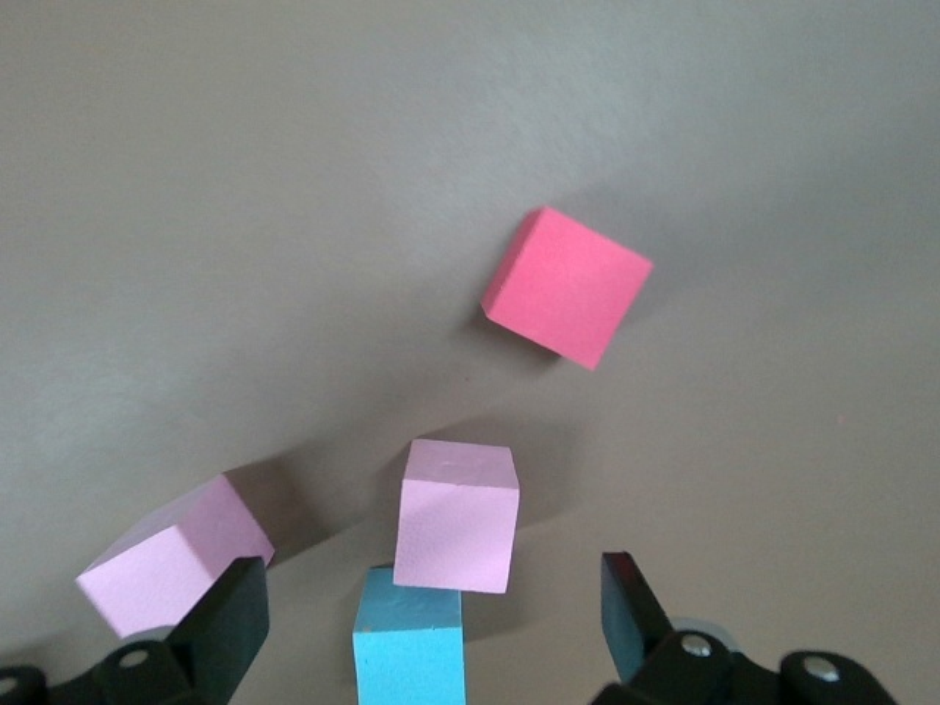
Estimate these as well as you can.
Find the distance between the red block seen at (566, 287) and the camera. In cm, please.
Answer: Its depth is about 27.0 cm.
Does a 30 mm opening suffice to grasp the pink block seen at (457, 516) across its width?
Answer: No.
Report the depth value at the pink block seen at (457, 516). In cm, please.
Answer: The depth is 28.8 cm.
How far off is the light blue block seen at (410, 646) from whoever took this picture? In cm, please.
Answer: About 30.3 cm.
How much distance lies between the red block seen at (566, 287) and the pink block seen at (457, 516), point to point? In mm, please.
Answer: 127 mm
